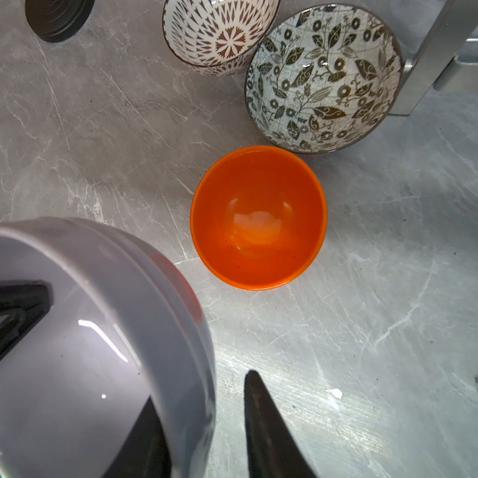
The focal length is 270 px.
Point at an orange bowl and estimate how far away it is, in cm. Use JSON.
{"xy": [260, 208], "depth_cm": 25.5}
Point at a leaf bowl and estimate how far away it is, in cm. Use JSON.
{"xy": [324, 73], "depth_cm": 25.3}
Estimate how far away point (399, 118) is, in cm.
24.4
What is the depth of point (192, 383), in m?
0.074
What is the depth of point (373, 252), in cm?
24.1
